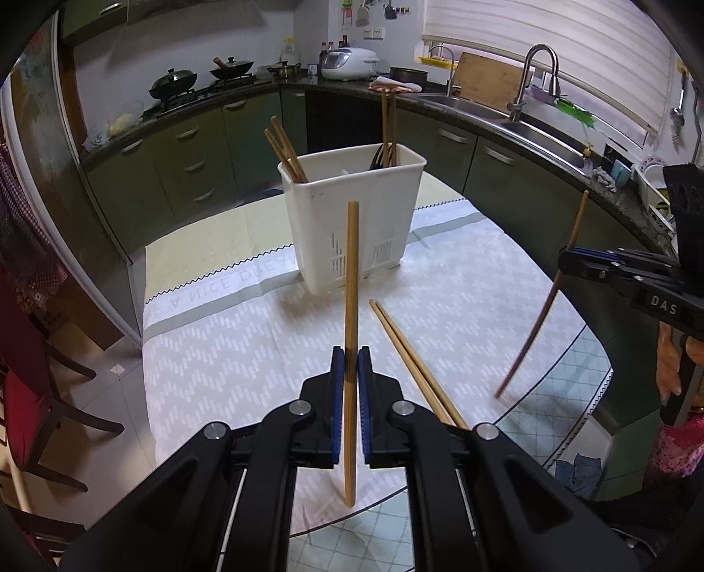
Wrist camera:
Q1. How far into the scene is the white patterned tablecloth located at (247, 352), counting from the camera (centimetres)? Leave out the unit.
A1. 28.8

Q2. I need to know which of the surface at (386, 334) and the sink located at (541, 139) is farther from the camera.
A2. sink located at (541, 139)

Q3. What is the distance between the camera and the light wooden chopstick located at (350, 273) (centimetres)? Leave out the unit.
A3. 13.8

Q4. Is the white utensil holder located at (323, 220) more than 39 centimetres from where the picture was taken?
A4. No.

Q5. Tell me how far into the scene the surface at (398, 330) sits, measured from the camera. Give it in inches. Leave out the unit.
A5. 12.2

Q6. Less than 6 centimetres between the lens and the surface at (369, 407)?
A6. No.

